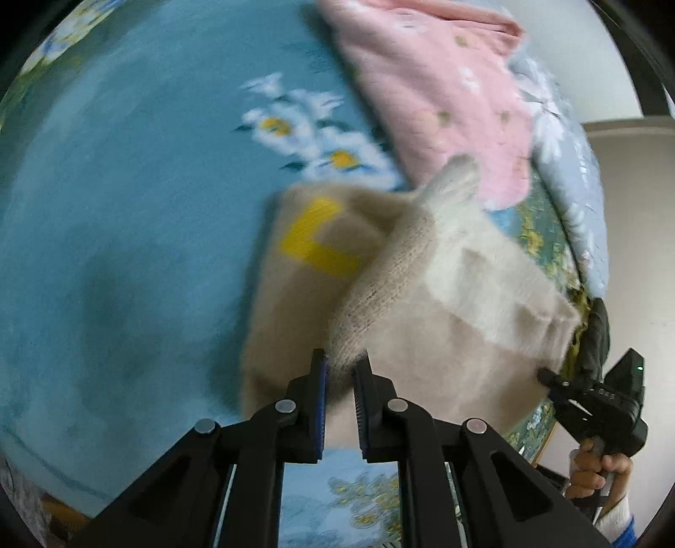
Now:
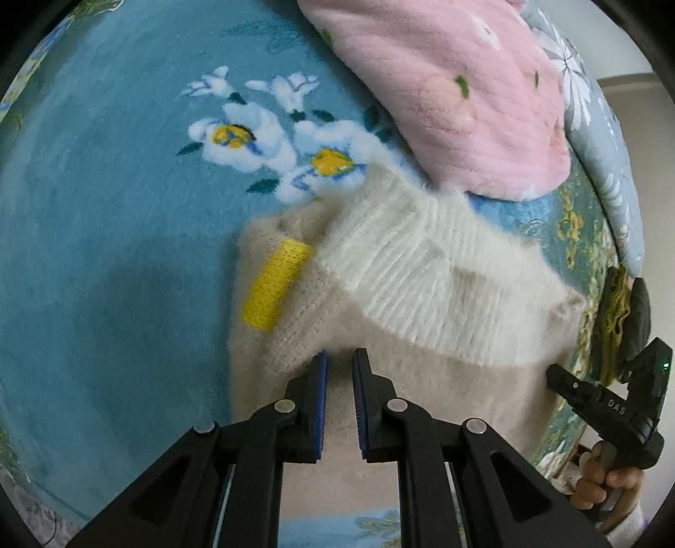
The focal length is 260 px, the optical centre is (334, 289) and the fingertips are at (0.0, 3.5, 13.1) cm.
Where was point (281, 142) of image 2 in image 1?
[310, 139]
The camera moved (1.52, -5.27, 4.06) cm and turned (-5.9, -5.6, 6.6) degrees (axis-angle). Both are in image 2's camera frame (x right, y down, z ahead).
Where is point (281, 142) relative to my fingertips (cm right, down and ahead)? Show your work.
In image 1: (310, 139)
Lens distortion: too large to triangulate
Depth by eye ≈ 14.0 cm
Right of the camera ≈ -3.3 cm
Down from the camera ≈ -9.1 cm
From the fingertips = (right, down, depth) − fingertips = (-3.3, -9.1, 14.0) − (0.0, 3.5, 13.1) = (-3.3, -12.6, 0.9) cm
Between the fingers? no
